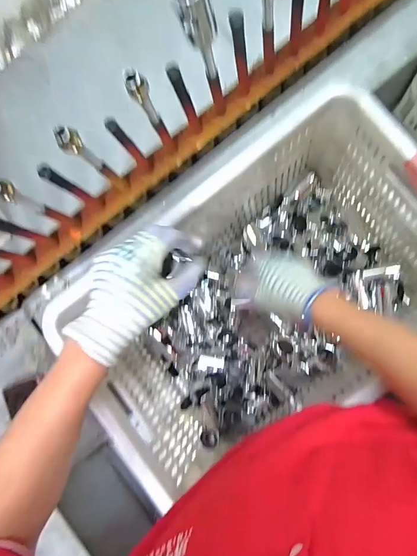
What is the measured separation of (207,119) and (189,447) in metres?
0.547

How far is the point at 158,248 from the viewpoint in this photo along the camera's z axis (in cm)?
35.1

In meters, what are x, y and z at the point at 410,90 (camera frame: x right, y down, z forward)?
(0.374, -0.343, 0.591)

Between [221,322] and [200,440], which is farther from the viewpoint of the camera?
[221,322]

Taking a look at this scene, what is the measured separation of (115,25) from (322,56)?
0.396 meters

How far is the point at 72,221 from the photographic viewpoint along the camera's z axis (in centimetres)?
58.7

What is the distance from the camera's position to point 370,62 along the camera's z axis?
0.547 metres

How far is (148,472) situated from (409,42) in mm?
772

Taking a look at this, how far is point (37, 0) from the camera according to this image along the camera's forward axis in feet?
2.184

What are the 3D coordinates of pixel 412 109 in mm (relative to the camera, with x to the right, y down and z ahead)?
(387, -316, 604)

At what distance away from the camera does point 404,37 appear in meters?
0.544

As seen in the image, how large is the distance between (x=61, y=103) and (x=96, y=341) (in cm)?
49.5

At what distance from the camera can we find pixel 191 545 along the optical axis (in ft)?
0.672

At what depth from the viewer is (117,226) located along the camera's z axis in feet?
2.002

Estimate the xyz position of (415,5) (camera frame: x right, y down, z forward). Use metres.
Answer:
(0.351, -0.457, 0.548)

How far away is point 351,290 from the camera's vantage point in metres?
0.609

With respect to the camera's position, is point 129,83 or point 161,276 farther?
point 129,83

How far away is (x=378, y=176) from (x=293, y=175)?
0.155 m

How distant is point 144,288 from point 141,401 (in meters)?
0.261

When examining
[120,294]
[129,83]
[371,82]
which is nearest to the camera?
[120,294]

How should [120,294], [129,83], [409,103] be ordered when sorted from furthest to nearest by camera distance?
1. [409,103]
2. [129,83]
3. [120,294]

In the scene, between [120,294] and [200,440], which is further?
[200,440]

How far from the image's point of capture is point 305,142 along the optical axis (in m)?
0.511
